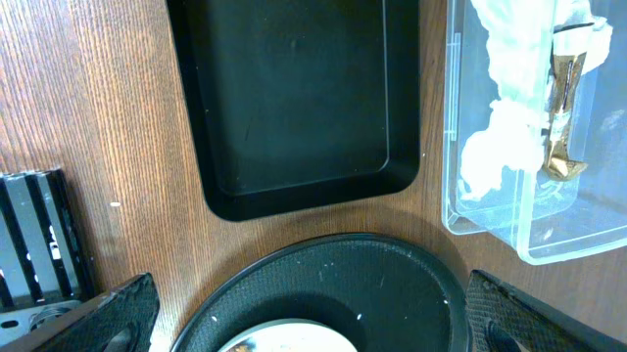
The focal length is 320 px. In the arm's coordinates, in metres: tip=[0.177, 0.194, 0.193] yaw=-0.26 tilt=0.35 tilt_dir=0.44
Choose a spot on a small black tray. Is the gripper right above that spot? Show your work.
Small black tray: at (299, 67)
Spot straight below the gripper: (254, 162)
Error right in the image: about 0.042 m
Error up in the image: about 0.084 m
Image right, in the arm's axes = (cos(yaw), sin(yaw)) = (cos(-0.26), sin(-0.26)) = (0.966, -0.257)
Image up, in the arm's axes = (-sin(yaw), cos(yaw)) = (0.257, 0.966)
Move = error right * image right + error up * image up = 0.042 * (0.966, -0.257) + 0.084 * (0.257, 0.966) = (0.062, 0.070) m
Target = tip + move = (0.177, 0.194) + (0.062, 0.070) = (0.239, 0.264) m
Length of the move = sqrt(0.062^2 + 0.070^2) = 0.094 m
Lined up (within 0.02 m)? 0.094 >= 0.02, so no
